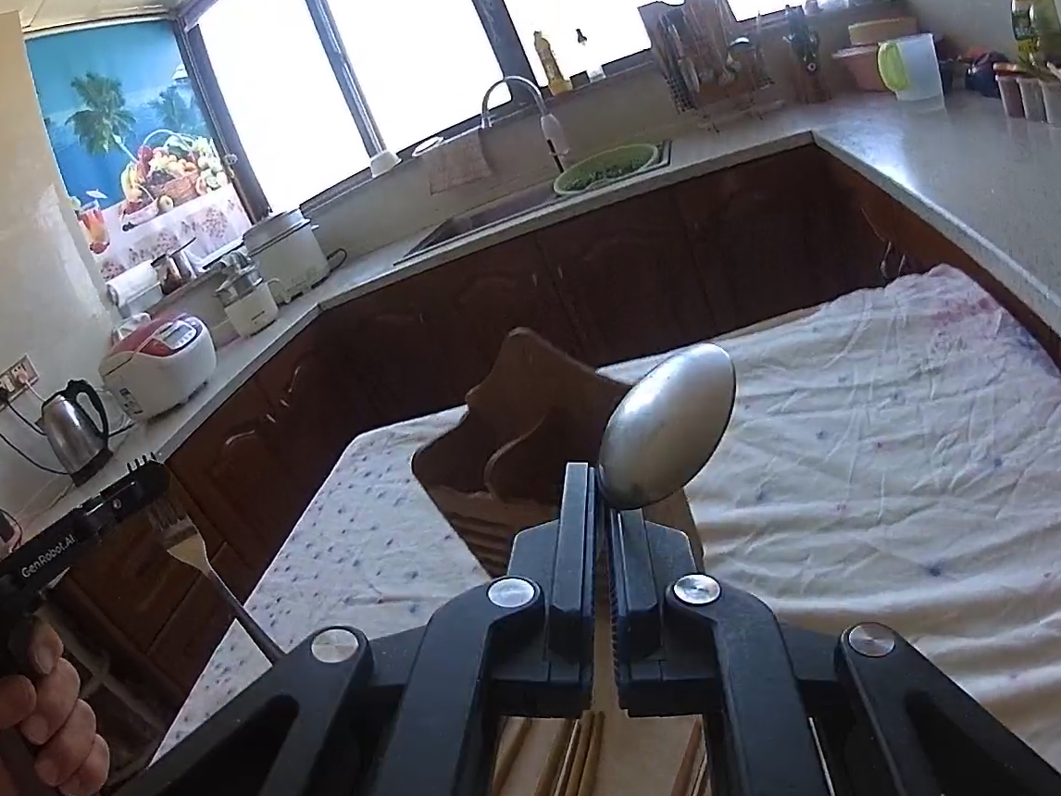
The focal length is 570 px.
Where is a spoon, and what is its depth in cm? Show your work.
Location: (670, 421)
Endpoints: (605, 498), (729, 356)
Apparent size = √((729 − 605)² + (498 − 356)²) = 189 px
Physical size ≈ 3.8 cm
Distance from the camera = focal length × physical size ÷ apparent size = 570 × 3.8 ÷ 189 = 11.5 cm
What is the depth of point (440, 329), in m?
1.547
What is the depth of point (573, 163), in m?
1.710
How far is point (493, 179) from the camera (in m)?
1.868
